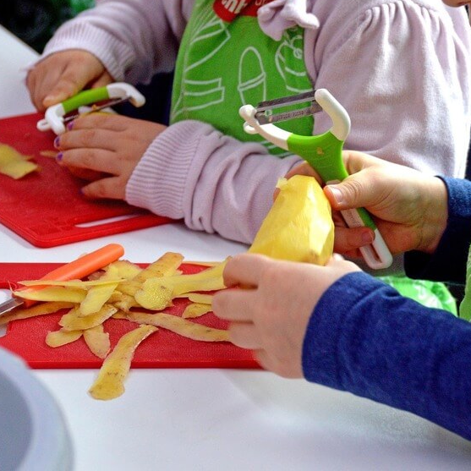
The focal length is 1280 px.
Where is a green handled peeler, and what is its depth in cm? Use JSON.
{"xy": [318, 151], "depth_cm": 90.7}
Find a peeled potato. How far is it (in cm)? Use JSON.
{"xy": [298, 224], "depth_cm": 83.4}
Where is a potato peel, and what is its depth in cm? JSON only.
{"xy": [179, 325], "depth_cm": 87.2}
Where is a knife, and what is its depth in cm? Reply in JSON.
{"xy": [55, 274], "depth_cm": 91.7}
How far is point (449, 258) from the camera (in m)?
0.988
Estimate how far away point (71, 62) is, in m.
1.276
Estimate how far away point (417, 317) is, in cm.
76.5
